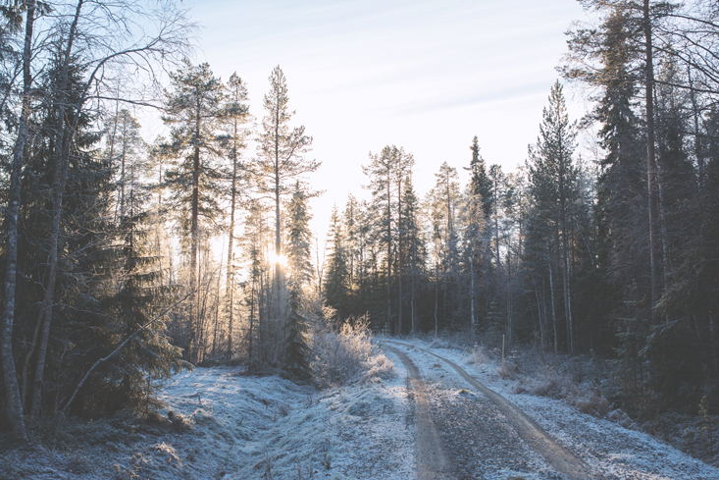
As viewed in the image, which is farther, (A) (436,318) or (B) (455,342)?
(A) (436,318)

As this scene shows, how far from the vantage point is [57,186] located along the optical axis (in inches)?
295

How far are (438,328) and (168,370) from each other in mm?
37352

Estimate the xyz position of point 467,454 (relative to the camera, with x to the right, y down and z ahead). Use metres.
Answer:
(2.05, 4.09, 7.80)

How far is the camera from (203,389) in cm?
1351

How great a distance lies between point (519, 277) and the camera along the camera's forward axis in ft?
119

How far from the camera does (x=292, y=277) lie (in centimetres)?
1984

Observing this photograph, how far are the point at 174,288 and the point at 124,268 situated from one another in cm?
123

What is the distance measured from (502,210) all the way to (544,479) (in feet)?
125

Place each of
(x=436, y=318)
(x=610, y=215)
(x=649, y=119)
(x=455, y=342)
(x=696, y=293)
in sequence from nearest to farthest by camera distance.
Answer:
(x=696, y=293) → (x=649, y=119) → (x=610, y=215) → (x=455, y=342) → (x=436, y=318)

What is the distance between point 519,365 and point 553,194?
11.9 m

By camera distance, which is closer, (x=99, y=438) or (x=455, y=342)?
(x=99, y=438)

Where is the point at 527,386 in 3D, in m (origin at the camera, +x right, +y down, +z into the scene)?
(5.62, 4.90, 13.76)

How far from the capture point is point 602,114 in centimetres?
1674

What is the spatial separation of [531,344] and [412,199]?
18.4m

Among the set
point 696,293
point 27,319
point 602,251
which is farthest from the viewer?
point 602,251

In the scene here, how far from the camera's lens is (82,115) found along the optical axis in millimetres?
7577

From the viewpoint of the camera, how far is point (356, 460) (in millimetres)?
7606

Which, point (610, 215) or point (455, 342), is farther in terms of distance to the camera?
point (455, 342)

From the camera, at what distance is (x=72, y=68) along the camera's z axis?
7316 mm

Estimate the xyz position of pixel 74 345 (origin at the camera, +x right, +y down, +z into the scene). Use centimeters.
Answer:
(-556, 204, 771)

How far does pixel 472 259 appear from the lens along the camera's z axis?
36.3 meters

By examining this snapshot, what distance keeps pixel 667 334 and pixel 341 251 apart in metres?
41.0
